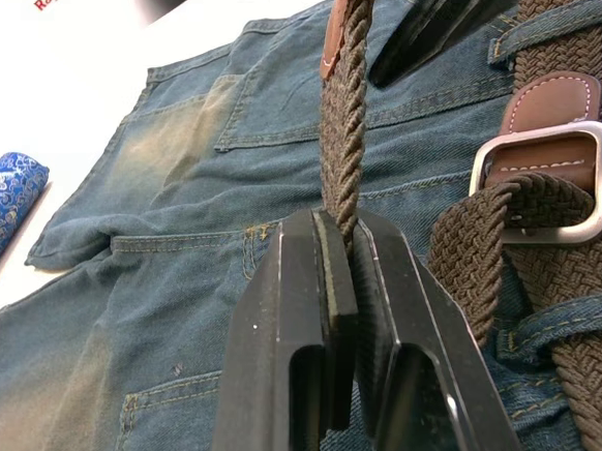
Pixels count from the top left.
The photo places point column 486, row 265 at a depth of 0.121 m.
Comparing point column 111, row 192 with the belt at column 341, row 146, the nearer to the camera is the belt at column 341, row 146.
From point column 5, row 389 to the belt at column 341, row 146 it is 0.347 m.
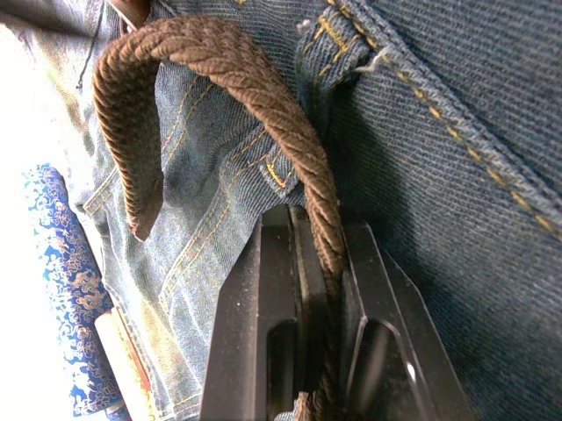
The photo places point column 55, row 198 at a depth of 0.586 m.
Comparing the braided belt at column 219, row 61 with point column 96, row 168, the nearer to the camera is the braided belt at column 219, row 61.
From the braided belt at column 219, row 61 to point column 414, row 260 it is 0.062 m.
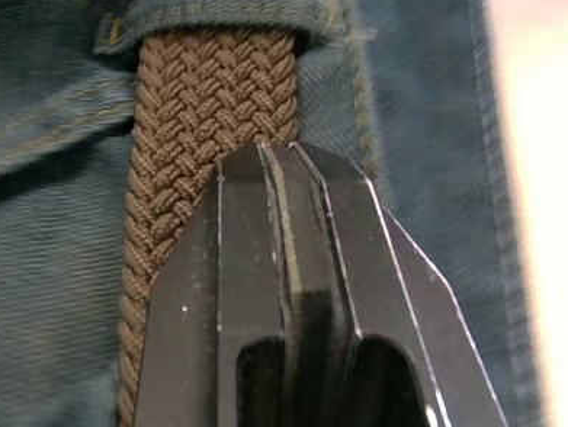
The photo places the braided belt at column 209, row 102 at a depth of 0.094 m.
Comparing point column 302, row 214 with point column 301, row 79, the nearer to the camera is point column 302, row 214.
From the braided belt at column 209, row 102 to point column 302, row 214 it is 0.035 m.
